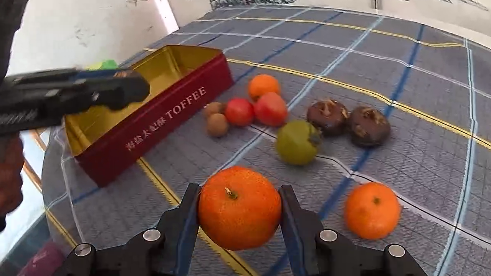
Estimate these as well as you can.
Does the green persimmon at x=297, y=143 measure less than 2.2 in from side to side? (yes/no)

yes

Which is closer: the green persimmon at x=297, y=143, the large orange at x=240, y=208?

The large orange is the nearer one.

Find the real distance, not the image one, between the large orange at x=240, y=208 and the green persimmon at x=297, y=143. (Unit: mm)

The distance is about 99 mm.

